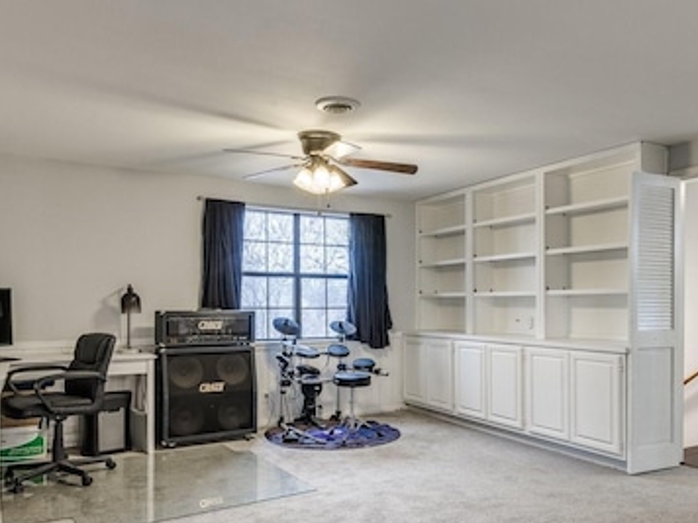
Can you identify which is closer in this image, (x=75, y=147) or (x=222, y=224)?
(x=75, y=147)

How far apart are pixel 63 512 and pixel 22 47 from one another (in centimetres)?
245

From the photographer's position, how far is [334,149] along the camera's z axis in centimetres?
434

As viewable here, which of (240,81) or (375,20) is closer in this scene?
(375,20)

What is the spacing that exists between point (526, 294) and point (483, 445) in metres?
1.38

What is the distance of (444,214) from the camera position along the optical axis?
686cm

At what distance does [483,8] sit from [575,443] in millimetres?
3324

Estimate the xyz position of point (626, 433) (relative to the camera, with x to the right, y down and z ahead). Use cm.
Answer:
(194, 120, 404)

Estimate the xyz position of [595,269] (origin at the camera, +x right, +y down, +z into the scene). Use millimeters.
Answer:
(2116, 73, 5100)

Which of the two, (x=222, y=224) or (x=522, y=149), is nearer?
(x=522, y=149)

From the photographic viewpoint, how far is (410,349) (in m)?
6.59

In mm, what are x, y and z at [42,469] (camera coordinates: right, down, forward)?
(-1966, 1357, 4078)

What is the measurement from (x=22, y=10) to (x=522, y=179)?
3.97 m

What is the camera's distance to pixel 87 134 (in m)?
4.41

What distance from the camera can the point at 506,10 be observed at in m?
2.43

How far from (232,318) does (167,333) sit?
1.79 ft

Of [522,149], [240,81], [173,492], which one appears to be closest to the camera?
[240,81]

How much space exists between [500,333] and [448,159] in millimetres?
1944

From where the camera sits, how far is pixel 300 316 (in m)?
6.24

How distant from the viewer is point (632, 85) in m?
3.19

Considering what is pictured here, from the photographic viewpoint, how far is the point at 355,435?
5.28 metres

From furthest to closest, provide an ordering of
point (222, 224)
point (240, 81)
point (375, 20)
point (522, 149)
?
point (222, 224), point (522, 149), point (240, 81), point (375, 20)

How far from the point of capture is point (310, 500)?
3.63 meters
